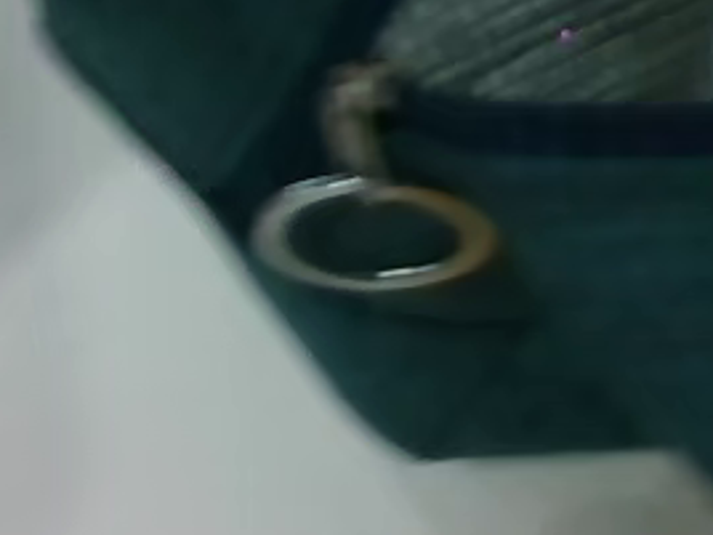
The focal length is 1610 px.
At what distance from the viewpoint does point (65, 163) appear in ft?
1.136

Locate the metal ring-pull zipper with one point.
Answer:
(376, 232)

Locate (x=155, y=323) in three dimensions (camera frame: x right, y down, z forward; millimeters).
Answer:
(-40, 11, 333)

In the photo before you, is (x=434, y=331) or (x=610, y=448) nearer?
(x=434, y=331)

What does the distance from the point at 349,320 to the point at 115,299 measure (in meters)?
0.098

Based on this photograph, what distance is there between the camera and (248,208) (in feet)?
0.701

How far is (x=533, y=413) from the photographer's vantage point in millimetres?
289

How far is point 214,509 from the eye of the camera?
0.321m

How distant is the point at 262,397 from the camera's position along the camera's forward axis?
32.7 centimetres

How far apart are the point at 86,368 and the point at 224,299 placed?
3.0cm

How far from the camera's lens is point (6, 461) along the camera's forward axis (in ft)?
1.073

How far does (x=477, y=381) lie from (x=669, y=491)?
6.5 cm

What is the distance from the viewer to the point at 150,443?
1.069 feet

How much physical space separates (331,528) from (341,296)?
0.092 meters

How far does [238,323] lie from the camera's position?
332 mm

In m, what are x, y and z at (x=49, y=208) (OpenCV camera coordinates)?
(-0.063, -0.012, 0.343)
